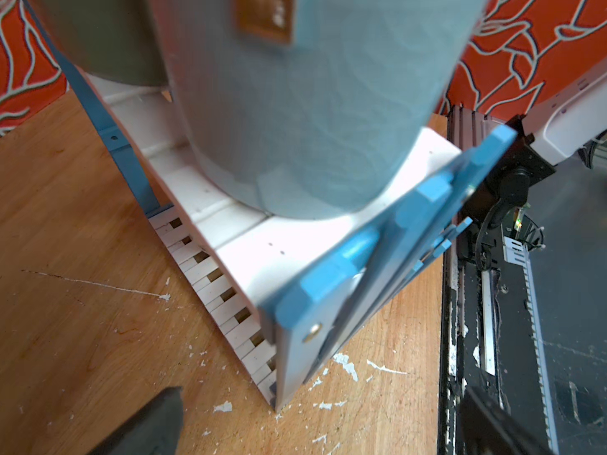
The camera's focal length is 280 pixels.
**TCP to the brown tag at [265, 19], side/vertical/depth components, in inches? Return JSON. Positive means right and up and forward.**
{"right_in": -0.3, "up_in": 3.8, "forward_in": -0.3}

